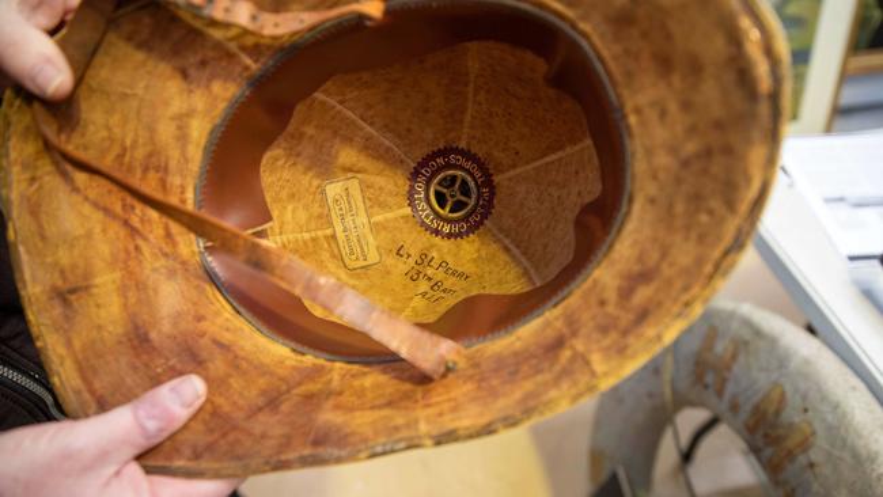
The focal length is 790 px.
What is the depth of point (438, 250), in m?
0.424
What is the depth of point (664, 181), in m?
0.289
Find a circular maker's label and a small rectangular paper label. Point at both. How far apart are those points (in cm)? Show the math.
Circular maker's label: pixel (451, 193), depth ≈ 42.4 cm
Small rectangular paper label: pixel (351, 223), depth ≈ 41.4 cm
Difference in the image plane ≈ 5.5 cm
Depth difference = 42.4 - 41.4 = 1.0 cm
Distance = √(difference in the image plane² + depth difference²) = √(5.5² + 1.0²) = 5.6 cm
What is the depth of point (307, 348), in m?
0.345
